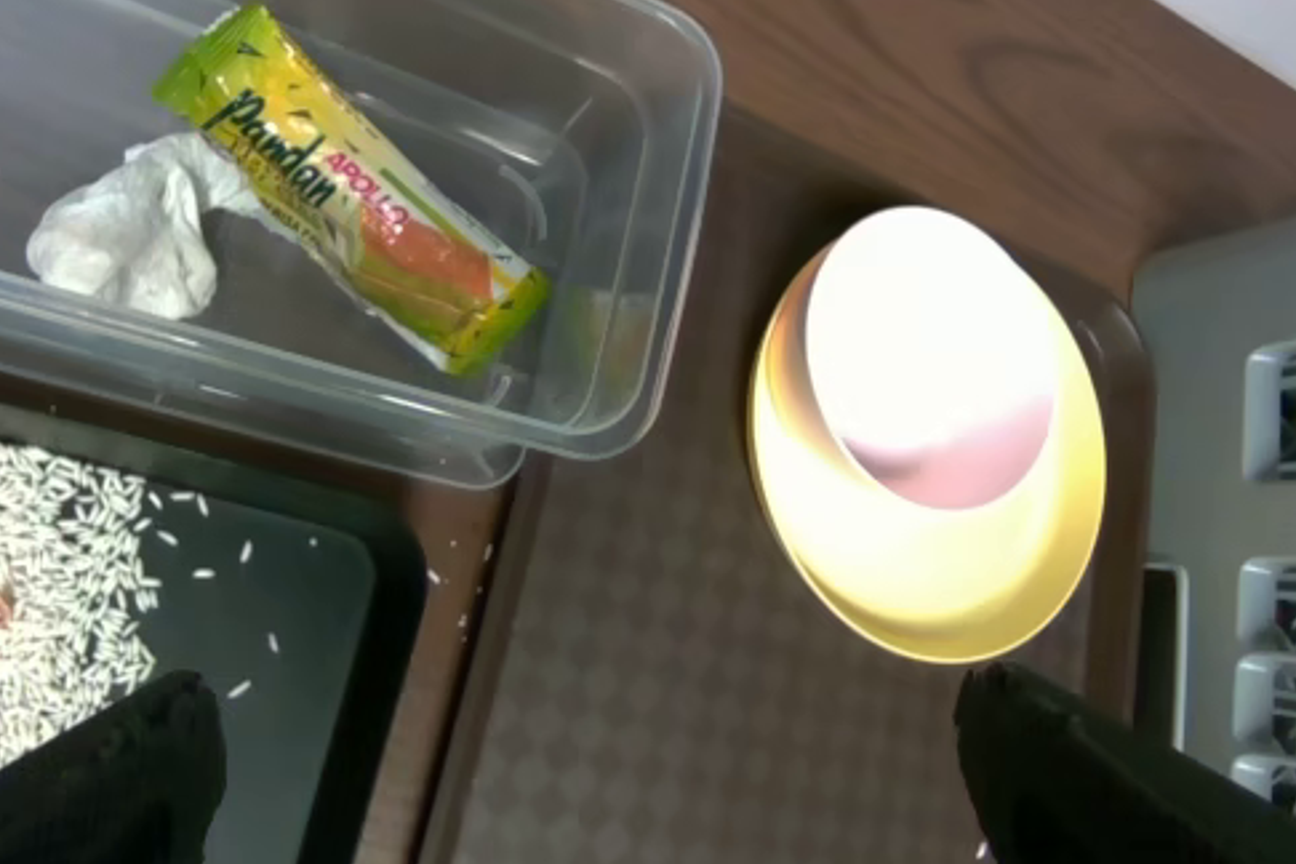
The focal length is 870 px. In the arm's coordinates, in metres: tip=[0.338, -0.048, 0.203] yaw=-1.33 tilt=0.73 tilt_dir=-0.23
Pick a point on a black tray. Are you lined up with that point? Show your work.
Black tray: pixel (326, 590)
Where the gripper would land, going straight down: (342, 612)
Error right in the picture: about -0.006 m
Error up in the picture: about 0.007 m
Picture right, in the arm's axes = (cos(yaw), sin(yaw)) = (cos(-1.33), sin(-1.33)) = (0.238, -0.971)
Picture up, in the arm's axes = (-sin(yaw), cos(yaw)) = (0.971, 0.238)
Move = error right * picture right + error up * picture up = -0.006 * (0.238, -0.971) + 0.007 * (0.971, 0.238) = (0.005, 0.007) m
Target = tip + move = (0.338, -0.048) + (0.005, 0.007) = (0.343, -0.041) m
Distance to move = sqrt(0.005^2 + 0.007^2) = 0.009 m
Lined up (within 0.02 m)? 0.009 < 0.02, so yes
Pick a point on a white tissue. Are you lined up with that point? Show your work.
White tissue: pixel (118, 249)
Where the gripper would land, going straight down: (342, 612)
Error right in the picture: about -0.073 m
Error up in the picture: about 0.103 m
Picture right, in the arm's axes = (cos(yaw), sin(yaw)) = (cos(-1.33), sin(-1.33)) = (0.238, -0.971)
Picture up, in the arm's axes = (-sin(yaw), cos(yaw)) = (0.971, 0.238)
Move = error right * picture right + error up * picture up = -0.073 * (0.238, -0.971) + 0.103 * (0.971, 0.238) = (0.083, 0.095) m
Target = tip + move = (0.338, -0.048) + (0.083, 0.095) = (0.421, 0.047) m
Distance to move = sqrt(0.083^2 + 0.095^2) = 0.126 m
Lined up (within 0.02 m)? 0.126 >= 0.02, so no
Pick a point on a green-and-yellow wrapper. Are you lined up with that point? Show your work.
Green-and-yellow wrapper: pixel (457, 294)
Where the gripper would land, going straight down: (342, 612)
Error right in the picture: about 0.031 m
Error up in the picture: about 0.109 m
Picture right, in the arm's axes = (cos(yaw), sin(yaw)) = (cos(-1.33), sin(-1.33)) = (0.238, -0.971)
Picture up, in the arm's axes = (-sin(yaw), cos(yaw)) = (0.971, 0.238)
Move = error right * picture right + error up * picture up = 0.031 * (0.238, -0.971) + 0.109 * (0.971, 0.238) = (0.113, -0.004) m
Target = tip + move = (0.338, -0.048) + (0.113, -0.004) = (0.451, -0.052) m
Distance to move = sqrt(0.113^2 + (-0.004)^2) = 0.113 m
Lined up (within 0.02 m)? 0.113 >= 0.02, so no
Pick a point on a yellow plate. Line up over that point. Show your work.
Yellow plate: pixel (948, 580)
Where the gripper would land, going straight down: (342, 612)
Error right in the picture: about 0.252 m
Error up in the picture: about 0.011 m
Picture right, in the arm's axes = (cos(yaw), sin(yaw)) = (cos(-1.33), sin(-1.33)) = (0.238, -0.971)
Picture up, in the arm's axes = (-sin(yaw), cos(yaw)) = (0.971, 0.238)
Move = error right * picture right + error up * picture up = 0.252 * (0.238, -0.971) + 0.011 * (0.971, 0.238) = (0.071, -0.242) m
Target = tip + move = (0.338, -0.048) + (0.071, -0.242) = (0.409, -0.290) m
Distance to move = sqrt(0.071^2 + (-0.242)^2) = 0.252 m
Lined up before moving (within 0.02 m)? 0.252 >= 0.02, so no
